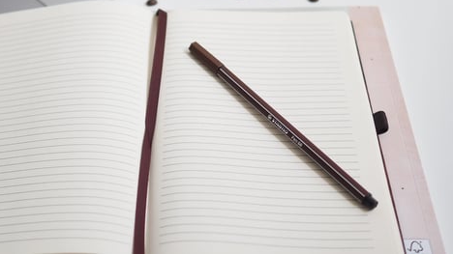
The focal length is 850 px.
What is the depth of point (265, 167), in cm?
51.5
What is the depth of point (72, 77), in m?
0.557
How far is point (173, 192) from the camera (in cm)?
50.6
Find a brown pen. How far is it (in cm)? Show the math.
Position in the image: (286, 127)
Edges: (191, 43), (375, 206)
Span in the image = √((375 − 191)² + (206 − 43)²) = 246 px
Physical span ≈ 15.1 cm
Distance from the camera = focal length × physical span ÷ span in the image = 850 × 15.1 ÷ 246 = 52.2 cm
